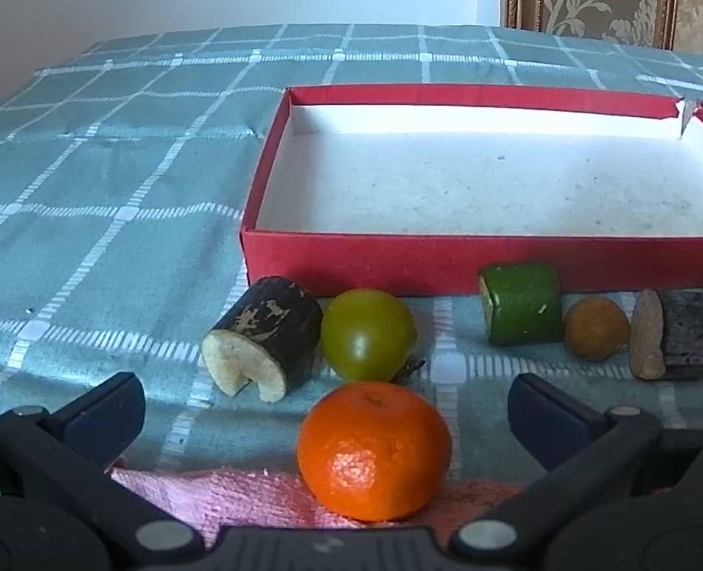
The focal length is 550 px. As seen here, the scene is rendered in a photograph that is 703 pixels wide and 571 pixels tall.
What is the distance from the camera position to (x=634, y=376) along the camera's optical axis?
19.6 cm

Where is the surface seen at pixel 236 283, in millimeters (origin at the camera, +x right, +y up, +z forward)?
(-52, 1, 248)

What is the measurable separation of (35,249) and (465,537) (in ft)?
0.937

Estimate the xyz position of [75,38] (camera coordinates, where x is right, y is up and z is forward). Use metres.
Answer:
(-0.482, 0.426, 0.807)

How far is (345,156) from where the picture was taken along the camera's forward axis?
0.346m

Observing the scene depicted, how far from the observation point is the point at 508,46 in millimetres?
582

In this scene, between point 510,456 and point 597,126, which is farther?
point 597,126

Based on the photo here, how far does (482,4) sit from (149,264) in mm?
857

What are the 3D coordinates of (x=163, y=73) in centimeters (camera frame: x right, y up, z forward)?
(-19.4, 21.8, 51.7)

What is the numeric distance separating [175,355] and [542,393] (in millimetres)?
145

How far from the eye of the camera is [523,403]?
13.0 centimetres

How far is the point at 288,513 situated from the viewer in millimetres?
145

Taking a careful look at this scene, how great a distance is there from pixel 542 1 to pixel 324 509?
3.066ft

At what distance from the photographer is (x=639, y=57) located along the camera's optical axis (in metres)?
0.581

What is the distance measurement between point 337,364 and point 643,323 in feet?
0.384

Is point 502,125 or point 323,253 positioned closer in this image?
point 323,253

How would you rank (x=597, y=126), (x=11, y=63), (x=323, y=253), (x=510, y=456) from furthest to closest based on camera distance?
(x=11, y=63), (x=597, y=126), (x=323, y=253), (x=510, y=456)

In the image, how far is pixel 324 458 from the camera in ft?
0.465

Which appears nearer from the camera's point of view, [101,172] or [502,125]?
[101,172]

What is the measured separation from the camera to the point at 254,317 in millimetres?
184

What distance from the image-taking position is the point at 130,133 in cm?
39.4

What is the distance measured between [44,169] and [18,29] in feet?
2.175

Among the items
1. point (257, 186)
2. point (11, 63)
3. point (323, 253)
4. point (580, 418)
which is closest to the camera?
point (580, 418)
